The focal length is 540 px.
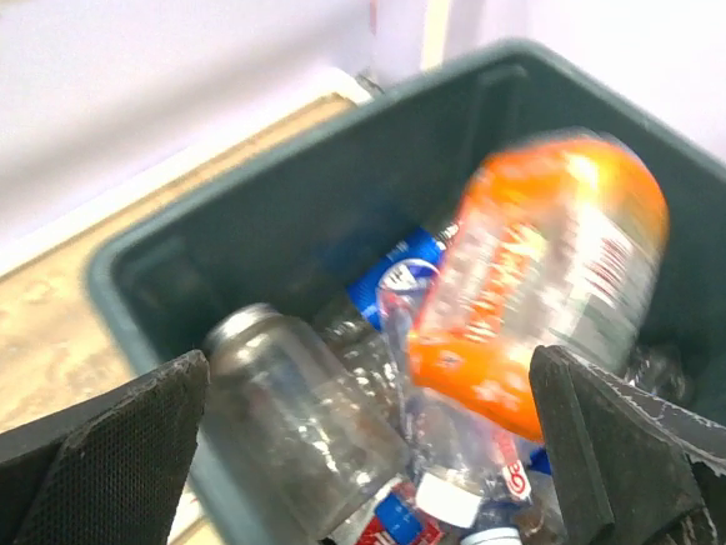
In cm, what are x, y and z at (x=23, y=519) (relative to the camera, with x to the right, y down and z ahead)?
(-4.5, 3.3, 7.5)

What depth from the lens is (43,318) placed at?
0.639m

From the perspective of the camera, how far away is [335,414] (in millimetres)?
313

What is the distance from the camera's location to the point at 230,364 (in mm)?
319

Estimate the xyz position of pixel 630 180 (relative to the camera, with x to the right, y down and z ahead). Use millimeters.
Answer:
(107, -37, 206)

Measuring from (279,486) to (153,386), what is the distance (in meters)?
0.201

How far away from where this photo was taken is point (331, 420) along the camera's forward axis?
0.310 meters

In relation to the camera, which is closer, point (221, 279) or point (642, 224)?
point (642, 224)

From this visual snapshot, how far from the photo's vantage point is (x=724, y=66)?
1.625ft

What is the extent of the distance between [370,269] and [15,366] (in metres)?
0.431

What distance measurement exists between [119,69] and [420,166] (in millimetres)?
432

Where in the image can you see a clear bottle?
(296, 413)

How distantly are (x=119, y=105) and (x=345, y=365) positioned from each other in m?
0.475

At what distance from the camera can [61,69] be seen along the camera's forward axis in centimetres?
58.9

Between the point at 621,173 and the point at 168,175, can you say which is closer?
the point at 621,173

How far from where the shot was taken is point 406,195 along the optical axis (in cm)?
39.3

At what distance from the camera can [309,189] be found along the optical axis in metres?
0.325

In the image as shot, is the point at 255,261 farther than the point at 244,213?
Yes
